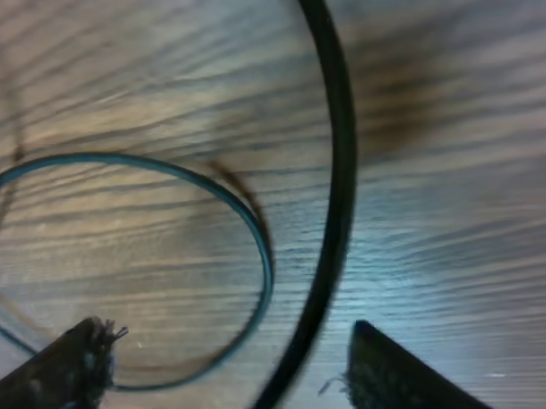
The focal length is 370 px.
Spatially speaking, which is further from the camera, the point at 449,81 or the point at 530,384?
the point at 530,384

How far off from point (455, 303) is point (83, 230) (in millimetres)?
155

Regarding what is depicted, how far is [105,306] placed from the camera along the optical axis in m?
0.176

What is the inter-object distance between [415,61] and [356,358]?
0.084 meters

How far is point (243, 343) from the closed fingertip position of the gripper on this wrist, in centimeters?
8.2

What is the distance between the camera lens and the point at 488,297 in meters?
0.141

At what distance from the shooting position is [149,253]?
15.7 cm

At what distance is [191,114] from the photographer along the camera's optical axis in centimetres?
12.8

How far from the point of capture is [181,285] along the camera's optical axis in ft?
0.532

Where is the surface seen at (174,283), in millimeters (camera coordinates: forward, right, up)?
(162, -44, -36)

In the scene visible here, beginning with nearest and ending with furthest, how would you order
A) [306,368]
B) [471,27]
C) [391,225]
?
[471,27] < [391,225] < [306,368]

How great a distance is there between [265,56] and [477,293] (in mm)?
112

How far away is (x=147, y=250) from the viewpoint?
157 mm

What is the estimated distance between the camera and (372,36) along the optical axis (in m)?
0.111

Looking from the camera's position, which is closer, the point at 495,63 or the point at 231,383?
the point at 495,63

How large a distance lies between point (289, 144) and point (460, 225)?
64 mm

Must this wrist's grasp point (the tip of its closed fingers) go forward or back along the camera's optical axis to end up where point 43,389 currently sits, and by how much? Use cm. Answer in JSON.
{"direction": "back", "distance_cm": 3.3}

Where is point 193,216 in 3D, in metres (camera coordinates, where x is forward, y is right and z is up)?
(0.146, -0.032, -0.005)

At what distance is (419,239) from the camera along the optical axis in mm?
135

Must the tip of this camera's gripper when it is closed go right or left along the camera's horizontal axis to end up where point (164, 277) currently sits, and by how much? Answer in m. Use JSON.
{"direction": "left", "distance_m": 0.039}

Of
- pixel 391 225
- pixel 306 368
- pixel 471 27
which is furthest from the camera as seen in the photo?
pixel 306 368

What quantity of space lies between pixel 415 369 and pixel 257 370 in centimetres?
12.3

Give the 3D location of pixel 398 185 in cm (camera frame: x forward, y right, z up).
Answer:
(12.8, 4.2, 0.6)

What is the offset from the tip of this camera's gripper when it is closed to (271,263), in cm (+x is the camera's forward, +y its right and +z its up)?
(5.5, 0.9, 1.1)

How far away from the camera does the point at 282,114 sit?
12.4 centimetres
